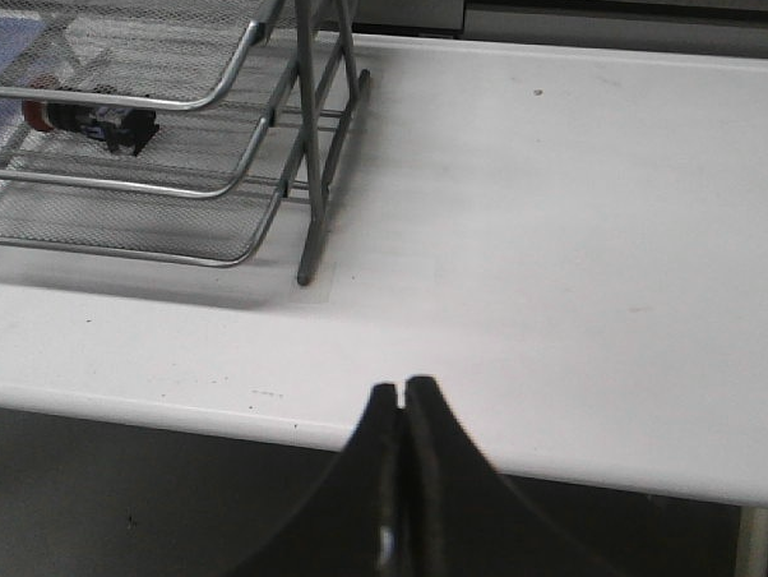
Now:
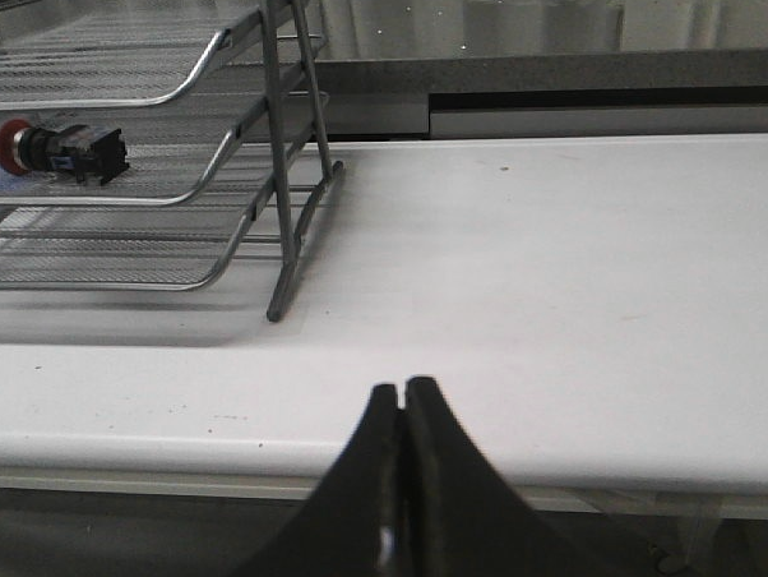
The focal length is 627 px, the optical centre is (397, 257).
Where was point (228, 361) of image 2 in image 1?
[263, 329]
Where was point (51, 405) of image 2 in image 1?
[107, 366]
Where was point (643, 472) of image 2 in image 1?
[624, 482]
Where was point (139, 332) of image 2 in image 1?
[178, 286]
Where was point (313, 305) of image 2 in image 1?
[339, 267]
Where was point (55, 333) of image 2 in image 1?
[99, 281]
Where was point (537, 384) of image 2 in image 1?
[543, 381]
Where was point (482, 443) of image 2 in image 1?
[488, 441]
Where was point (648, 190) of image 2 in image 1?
[683, 138]
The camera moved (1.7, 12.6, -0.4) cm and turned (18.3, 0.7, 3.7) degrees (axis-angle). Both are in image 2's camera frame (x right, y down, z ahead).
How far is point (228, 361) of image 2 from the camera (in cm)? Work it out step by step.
Match in image 1: (263, 329)
Lens distortion: small
Corrected for the turn = (263, 329) rotated by (-18.3, -0.7, -3.7) degrees = (254, 558)
Disparity in y = 558 - 361 = 197 px
Pixels from centre = 558 - 257 = 301 px
Depth = (focal length * move down - pixels from centre * move ahead) / disparity = (627 * 12.6 - 301 * (-0.4)) / 197 = (7900.2 - (-120.4)) / 197 = 8020.6 / 197 = 40.7 cm
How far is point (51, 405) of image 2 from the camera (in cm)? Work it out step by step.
Match in image 1: (107, 366)
Lens distortion: small
Corrected for the turn = (107, 366) rotated by (-18.3, -0.7, -3.7) degrees = (77, 617)
Disparity in y = 617 - 405 = 212 px
Pixels from centre = 617 - 257 = 360 px
Depth = (focal length * move down - pixels from centre * move ahead) / disparity = (627 * 12.6 - 360 * (-0.4)) / 212 = (7900.2 - (-144)) / 212 = 8044.2 / 212 = 37.9 cm
